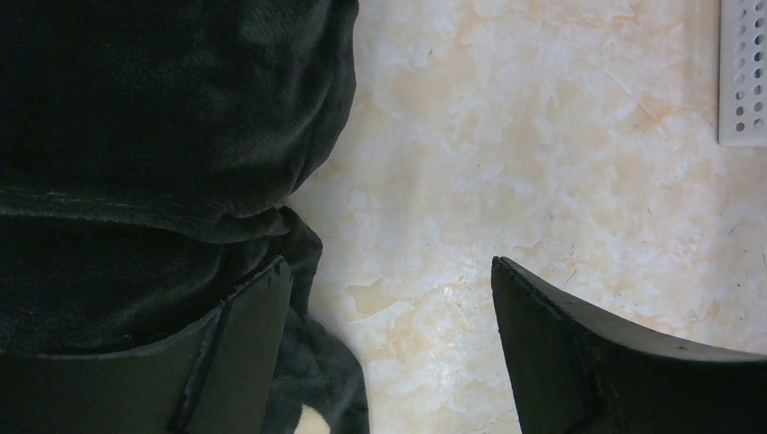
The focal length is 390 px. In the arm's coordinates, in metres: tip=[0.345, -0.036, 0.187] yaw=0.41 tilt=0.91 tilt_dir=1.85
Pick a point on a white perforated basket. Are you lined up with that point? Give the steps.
White perforated basket: at (736, 127)
Going straight down, the gripper lands at: (355, 247)
Gap right in the image ≈ 0.357 m
Gap up in the image ≈ 0.111 m
Image right, in the arm's axes = (cos(yaw), sin(yaw)) = (cos(0.41), sin(0.41)) = (0.917, 0.399)
Image up, in the arm's axes = (-sin(yaw), cos(yaw)) = (-0.399, 0.917)
Move = gap right × image right + gap up × image up = 0.357 × (0.917, 0.399) + 0.111 × (-0.399, 0.917) = (0.283, 0.244) m
Target = tip + move = (0.345, -0.036) + (0.283, 0.244) = (0.628, 0.208) m
Distance to move = √(0.283² + 0.244²) = 0.374 m
Lined up (within 0.02 m)? 0.374 ≥ 0.02, so no
